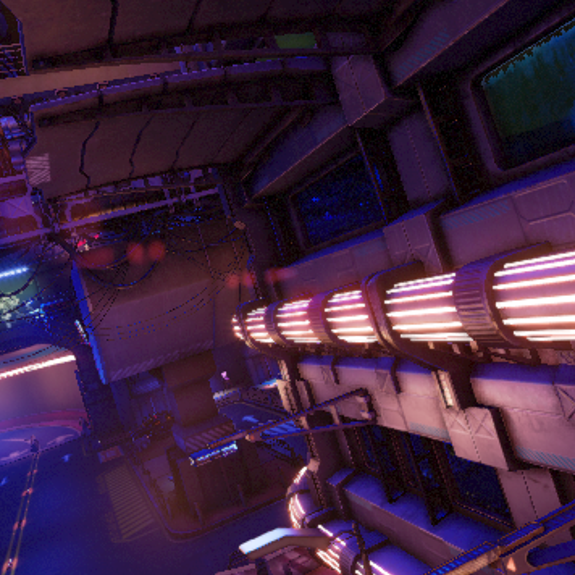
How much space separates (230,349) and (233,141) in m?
50.1

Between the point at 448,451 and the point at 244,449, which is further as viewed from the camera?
the point at 244,449

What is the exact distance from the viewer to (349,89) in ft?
23.4

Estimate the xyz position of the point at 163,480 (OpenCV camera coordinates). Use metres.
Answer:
(-7.87, 11.98, 31.79)

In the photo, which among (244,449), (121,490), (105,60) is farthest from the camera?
(121,490)

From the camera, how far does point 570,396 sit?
18.7ft

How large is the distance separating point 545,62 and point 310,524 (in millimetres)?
9376

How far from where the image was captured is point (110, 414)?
5071 cm

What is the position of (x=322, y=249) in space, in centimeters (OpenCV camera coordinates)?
(59, -76, 1028)

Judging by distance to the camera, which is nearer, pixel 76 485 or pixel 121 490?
pixel 121 490

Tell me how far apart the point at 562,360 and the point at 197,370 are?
22.2m

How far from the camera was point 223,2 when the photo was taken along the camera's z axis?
495 cm

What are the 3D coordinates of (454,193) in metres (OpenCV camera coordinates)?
(1.90, -1.13, 6.51)

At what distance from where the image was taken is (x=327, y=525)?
37.0 ft

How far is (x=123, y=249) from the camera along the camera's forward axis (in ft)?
72.9

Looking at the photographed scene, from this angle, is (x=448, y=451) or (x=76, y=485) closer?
(x=448, y=451)

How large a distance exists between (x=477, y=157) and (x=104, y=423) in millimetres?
50876

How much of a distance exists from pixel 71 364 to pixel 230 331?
43.8 metres

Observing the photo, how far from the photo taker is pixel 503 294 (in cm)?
504

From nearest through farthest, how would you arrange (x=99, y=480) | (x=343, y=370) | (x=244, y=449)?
(x=343, y=370), (x=244, y=449), (x=99, y=480)

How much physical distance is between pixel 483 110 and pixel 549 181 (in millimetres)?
1555

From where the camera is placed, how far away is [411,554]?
9.59 m

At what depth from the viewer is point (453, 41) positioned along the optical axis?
5709 mm
